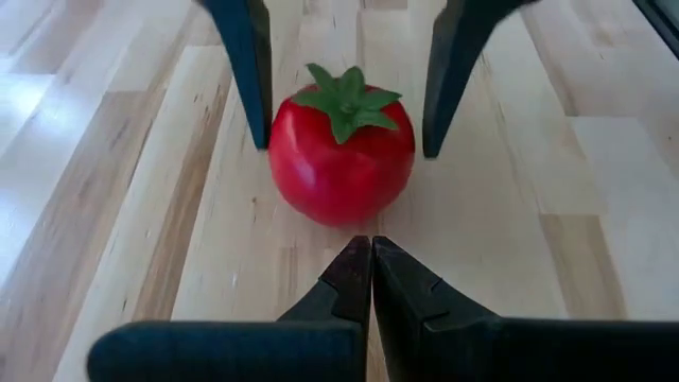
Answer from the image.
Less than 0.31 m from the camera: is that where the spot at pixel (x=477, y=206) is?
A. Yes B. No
A

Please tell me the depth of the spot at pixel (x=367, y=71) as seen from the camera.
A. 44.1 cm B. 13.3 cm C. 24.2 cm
C

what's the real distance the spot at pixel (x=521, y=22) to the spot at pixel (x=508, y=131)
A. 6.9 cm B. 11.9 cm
B

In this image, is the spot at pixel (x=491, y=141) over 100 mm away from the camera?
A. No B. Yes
B

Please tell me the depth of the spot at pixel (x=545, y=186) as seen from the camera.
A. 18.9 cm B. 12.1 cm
A

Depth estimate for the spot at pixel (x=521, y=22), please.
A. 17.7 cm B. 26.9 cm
B

